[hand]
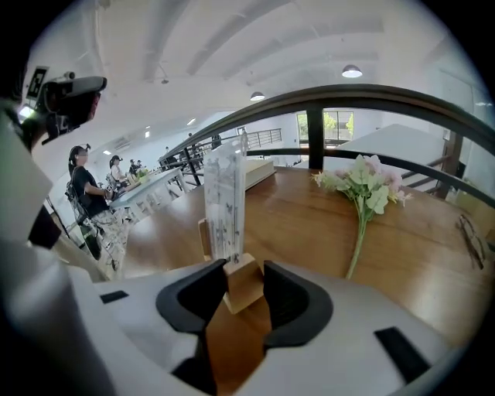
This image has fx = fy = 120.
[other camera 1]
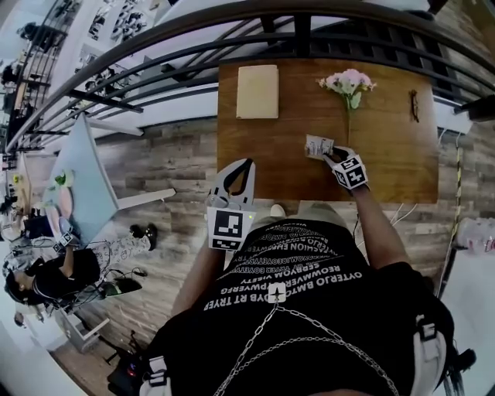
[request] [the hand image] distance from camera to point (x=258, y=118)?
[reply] 0.482 meters.
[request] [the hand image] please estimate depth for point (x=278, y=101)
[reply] 0.375 meters.
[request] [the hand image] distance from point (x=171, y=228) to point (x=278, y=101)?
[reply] 0.581 meters.
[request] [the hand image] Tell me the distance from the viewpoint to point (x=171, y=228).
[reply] 0.267 meters.
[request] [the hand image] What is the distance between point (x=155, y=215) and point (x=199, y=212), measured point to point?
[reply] 0.201 meters.
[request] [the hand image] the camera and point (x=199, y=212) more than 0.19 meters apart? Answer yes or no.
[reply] Yes.
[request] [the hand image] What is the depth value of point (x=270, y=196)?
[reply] 0.285 meters.
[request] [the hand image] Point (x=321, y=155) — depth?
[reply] 0.391 meters.
